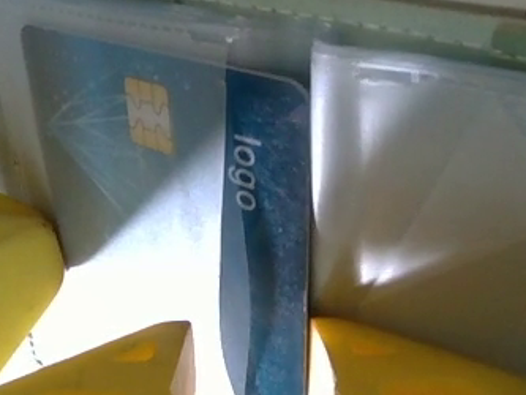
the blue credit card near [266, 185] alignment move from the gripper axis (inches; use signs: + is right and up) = (0.1, 0.8)
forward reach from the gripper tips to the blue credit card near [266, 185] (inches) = 0.5
